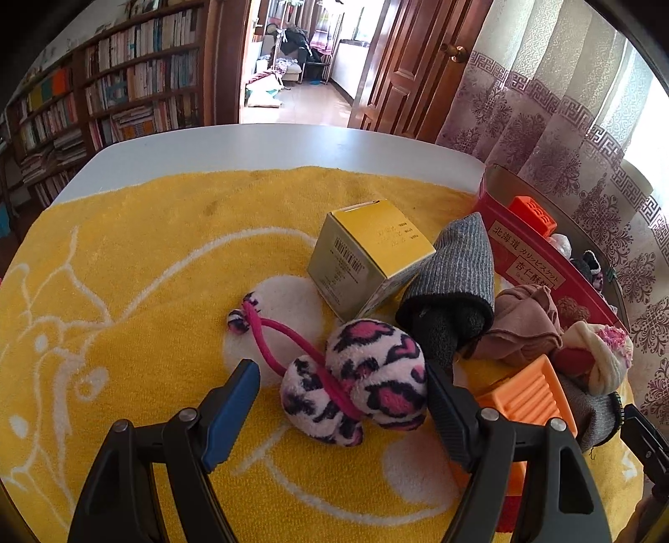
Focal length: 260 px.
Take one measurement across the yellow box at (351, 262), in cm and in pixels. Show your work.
Actual span ≈ 6.8 cm
Endpoints: (319, 293), (404, 214)
Apparent span = √((404 - 319)² + (293 - 214)²) = 116 px
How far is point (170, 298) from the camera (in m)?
0.137
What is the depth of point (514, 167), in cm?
40.7
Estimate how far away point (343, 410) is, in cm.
9.7
